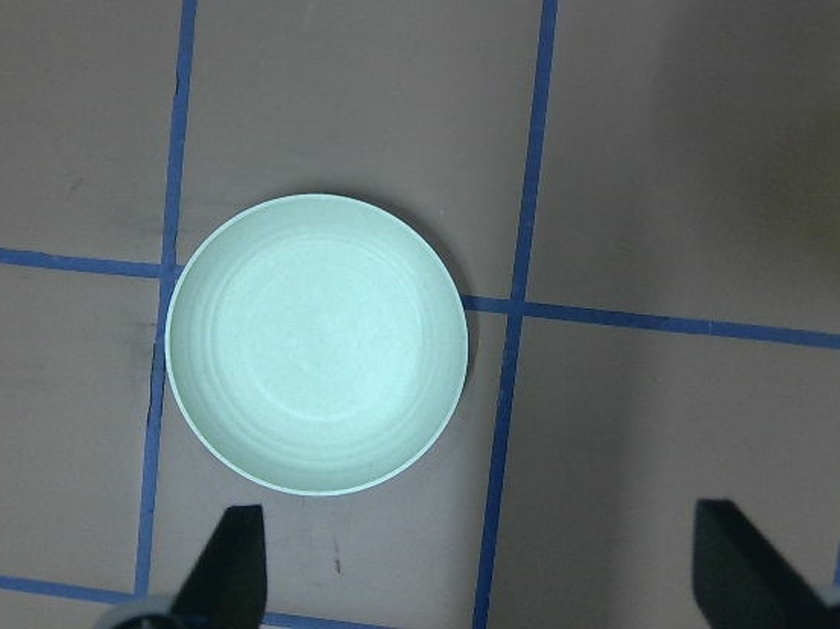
The distance from the fingertips to the pale green plate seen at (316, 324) is 33.7 centimetres.
